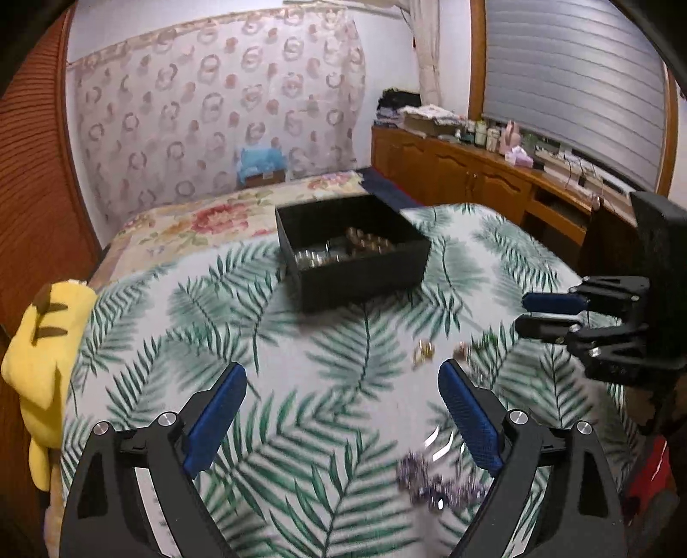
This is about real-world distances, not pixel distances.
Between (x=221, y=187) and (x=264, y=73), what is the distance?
0.970 m

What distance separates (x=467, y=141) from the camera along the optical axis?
1474 millimetres

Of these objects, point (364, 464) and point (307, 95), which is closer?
point (364, 464)

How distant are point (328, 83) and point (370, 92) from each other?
1.312 feet

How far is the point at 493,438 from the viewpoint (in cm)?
6.1

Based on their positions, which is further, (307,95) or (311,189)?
(307,95)

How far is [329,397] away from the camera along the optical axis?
0.180 metres

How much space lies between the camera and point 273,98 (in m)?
1.539

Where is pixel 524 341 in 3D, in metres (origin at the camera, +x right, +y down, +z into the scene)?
(0.179, 0.049, 0.213)

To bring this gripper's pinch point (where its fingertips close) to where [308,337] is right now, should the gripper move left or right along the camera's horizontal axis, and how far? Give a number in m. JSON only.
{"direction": "left", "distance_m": 0.029}

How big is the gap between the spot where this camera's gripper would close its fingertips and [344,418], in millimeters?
65

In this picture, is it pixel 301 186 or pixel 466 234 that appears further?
pixel 301 186

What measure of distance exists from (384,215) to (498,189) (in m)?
1.245

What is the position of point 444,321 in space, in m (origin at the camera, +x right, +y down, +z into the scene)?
(0.095, 0.027, 0.235)

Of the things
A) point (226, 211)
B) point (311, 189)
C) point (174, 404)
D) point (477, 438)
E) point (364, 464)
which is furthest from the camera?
point (311, 189)

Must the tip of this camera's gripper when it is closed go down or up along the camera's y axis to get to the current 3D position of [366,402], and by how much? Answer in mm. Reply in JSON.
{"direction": "down", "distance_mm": 44}

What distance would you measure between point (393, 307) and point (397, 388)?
8.4 centimetres

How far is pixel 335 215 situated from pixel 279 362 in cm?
19.3

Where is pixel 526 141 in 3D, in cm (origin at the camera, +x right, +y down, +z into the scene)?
(111.6, -92.0, 112.5)

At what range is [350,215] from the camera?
1.054ft

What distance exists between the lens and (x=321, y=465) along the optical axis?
142 millimetres

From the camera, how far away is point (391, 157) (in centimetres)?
192.8

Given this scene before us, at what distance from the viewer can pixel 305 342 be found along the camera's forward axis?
21.8 centimetres

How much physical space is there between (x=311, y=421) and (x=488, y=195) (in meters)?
1.486

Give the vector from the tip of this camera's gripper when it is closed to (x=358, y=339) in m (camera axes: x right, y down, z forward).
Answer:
(0.013, 0.005, 0.090)

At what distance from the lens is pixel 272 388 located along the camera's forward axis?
0.606ft

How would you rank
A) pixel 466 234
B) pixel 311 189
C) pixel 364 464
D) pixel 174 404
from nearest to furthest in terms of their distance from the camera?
pixel 364 464
pixel 174 404
pixel 466 234
pixel 311 189
